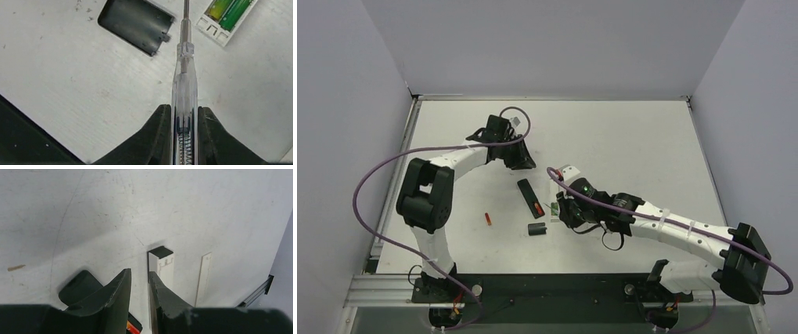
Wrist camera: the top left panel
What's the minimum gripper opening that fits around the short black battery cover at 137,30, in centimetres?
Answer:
about 3.9 cm
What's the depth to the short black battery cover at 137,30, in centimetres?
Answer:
about 25.6 cm
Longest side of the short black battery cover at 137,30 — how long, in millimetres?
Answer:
about 61 mm
